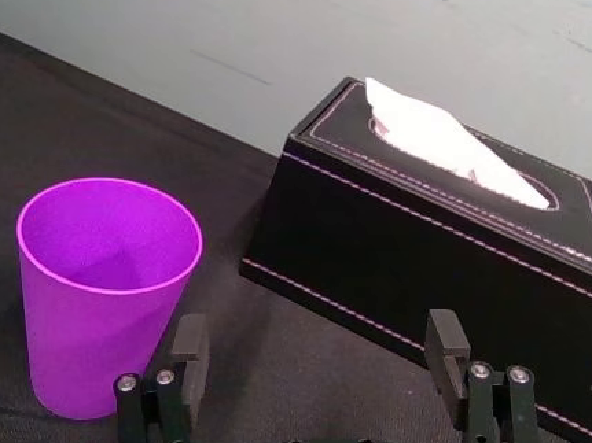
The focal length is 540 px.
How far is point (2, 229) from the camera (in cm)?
28.7
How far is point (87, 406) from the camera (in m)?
0.207
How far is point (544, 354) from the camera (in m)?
0.268
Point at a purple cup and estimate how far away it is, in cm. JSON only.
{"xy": [110, 292], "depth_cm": 16.7}
